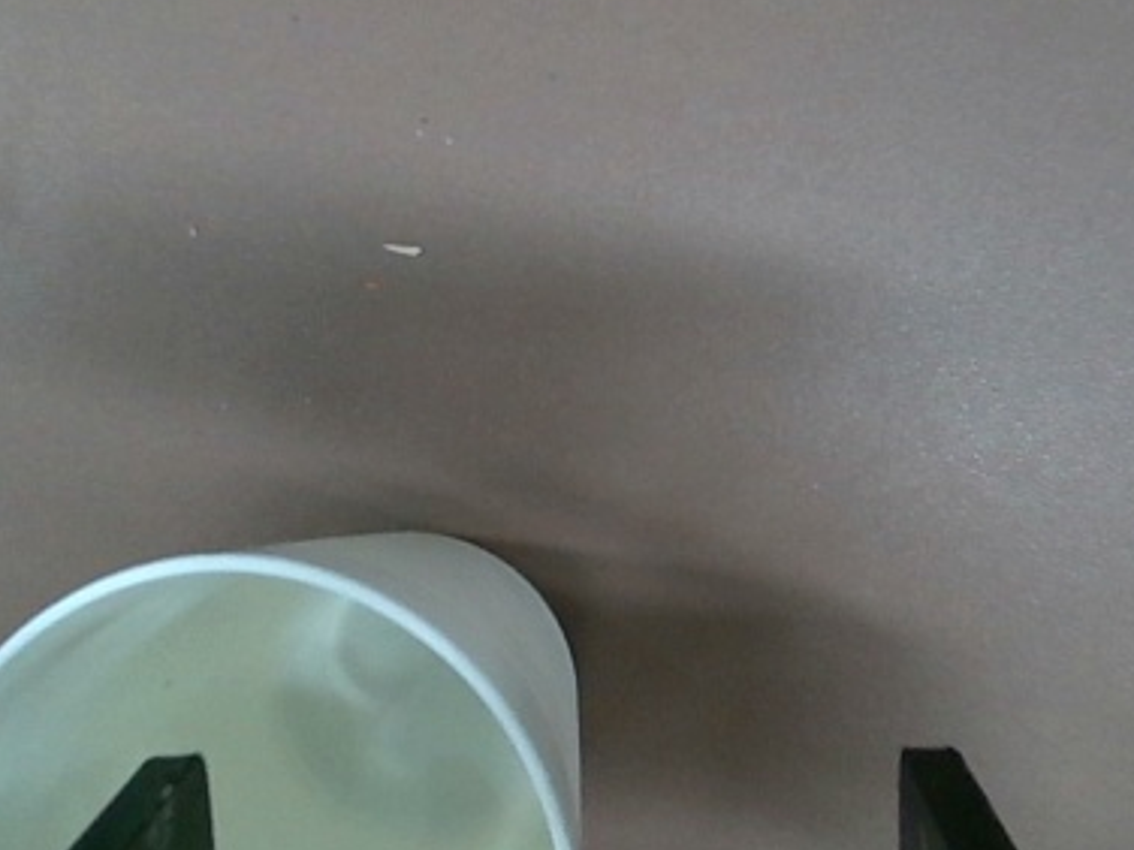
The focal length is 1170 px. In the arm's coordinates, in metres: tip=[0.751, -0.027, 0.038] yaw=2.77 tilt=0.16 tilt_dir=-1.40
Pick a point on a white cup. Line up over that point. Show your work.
White cup: at (372, 691)
Spot straight below the gripper: (578, 709)
Offset right in the picture ≈ -0.038 m
Offset up in the picture ≈ -0.001 m
Picture right, in the arm's axes = (cos(yaw), sin(yaw)) = (cos(2.77), sin(2.77)) = (-0.932, 0.363)
Picture up, in the arm's axes = (-sin(yaw), cos(yaw)) = (-0.363, -0.932)
Move = offset right × picture right + offset up × picture up = -0.038 × (-0.932, 0.363) + (-0.001) × (-0.363, -0.932) = (0.036, -0.013) m
Goal = tip + move = (0.751, -0.027) + (0.036, -0.013) = (0.787, -0.040) m
Distance to move = √(0.036² + (-0.013)²) = 0.038 m
Lined up already (within 0.02 m)? 0.038 ≥ 0.02, so no
